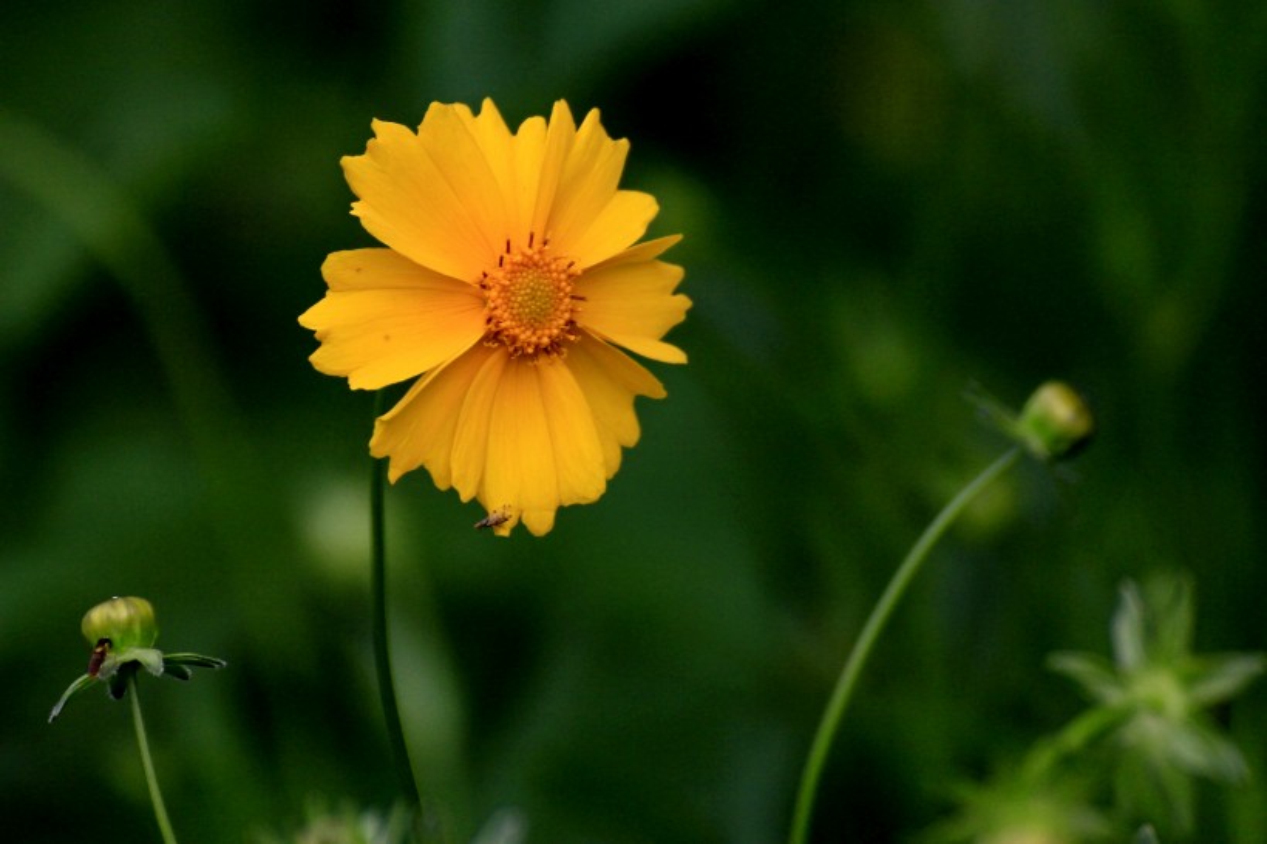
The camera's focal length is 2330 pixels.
[INFO] the spot at pixel column 504, row 444 observed depth (inches): 10.6
[INFO] Distance (the yellow flower near column 501, row 306, the yellow petal near column 390, row 319) (inches): 0.6
[INFO] the yellow petal near column 390, row 319 observed depth (inches): 10.3
[INFO] estimated depth of the yellow flower near column 501, row 306 (inches): 10.7
[INFO] depth of the flower disc florets near column 530, row 302 (inches): 10.6
[INFO] the spot at pixel column 538, row 272 depth (from camera) (inches): 10.6
[INFO] the spot at pixel column 557, row 447 observed depth (inches): 10.6
[INFO] the spot at pixel column 447, row 192 camera range (inches): 10.4
